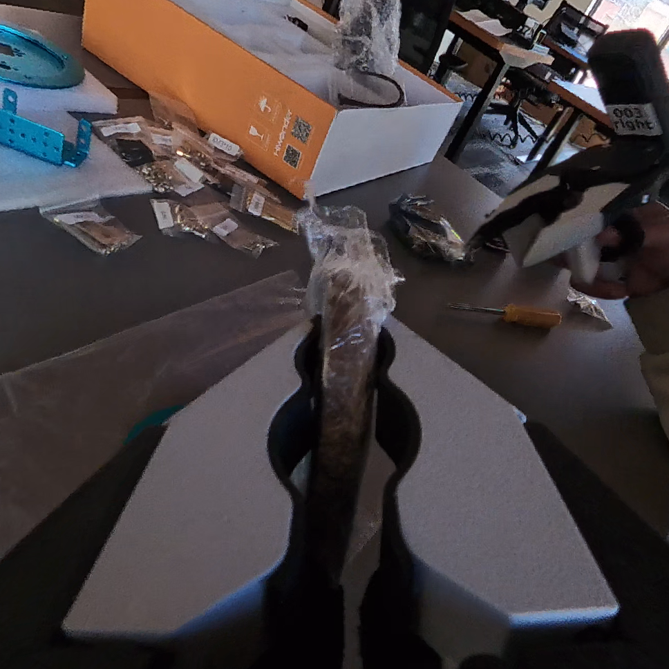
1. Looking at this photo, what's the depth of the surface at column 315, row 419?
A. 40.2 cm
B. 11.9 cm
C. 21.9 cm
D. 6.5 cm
B. 11.9 cm
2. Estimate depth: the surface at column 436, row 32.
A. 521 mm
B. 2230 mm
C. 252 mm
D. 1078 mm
B. 2230 mm
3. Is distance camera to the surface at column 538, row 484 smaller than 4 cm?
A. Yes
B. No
B. No
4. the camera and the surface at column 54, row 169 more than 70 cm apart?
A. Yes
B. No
B. No
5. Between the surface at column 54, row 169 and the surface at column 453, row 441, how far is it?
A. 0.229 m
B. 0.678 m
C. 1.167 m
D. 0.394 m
D. 0.394 m
